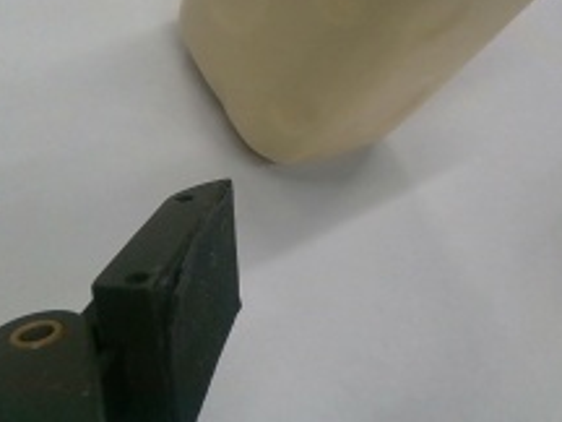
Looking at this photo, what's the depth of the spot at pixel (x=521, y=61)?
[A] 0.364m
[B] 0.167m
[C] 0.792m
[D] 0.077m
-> [A] 0.364m
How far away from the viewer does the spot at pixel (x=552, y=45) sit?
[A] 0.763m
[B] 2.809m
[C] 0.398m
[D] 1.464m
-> [C] 0.398m
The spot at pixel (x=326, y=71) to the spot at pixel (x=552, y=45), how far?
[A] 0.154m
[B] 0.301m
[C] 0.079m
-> [B] 0.301m
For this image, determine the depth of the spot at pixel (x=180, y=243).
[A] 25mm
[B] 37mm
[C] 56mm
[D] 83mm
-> [D] 83mm
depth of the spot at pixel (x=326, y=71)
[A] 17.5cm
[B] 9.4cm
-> [A] 17.5cm
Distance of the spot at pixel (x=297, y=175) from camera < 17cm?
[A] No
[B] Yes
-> [A] No
